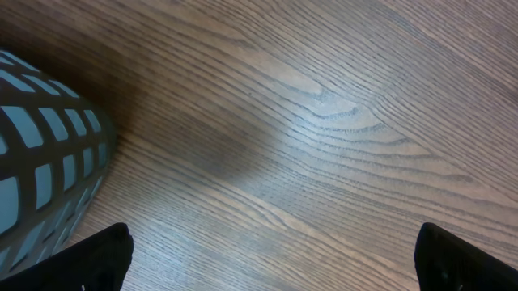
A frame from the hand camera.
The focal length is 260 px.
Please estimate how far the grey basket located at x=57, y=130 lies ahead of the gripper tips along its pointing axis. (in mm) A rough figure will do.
Approximately 55 mm.
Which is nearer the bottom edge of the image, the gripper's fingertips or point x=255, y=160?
The gripper's fingertips are nearer the bottom of the image than point x=255, y=160.
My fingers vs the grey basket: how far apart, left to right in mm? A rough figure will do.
106 mm left to line up with the grey basket.
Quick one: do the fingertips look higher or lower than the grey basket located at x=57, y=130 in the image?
The fingertips are lower in the image.
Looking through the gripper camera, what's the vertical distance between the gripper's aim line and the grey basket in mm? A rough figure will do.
You need 20 mm up.
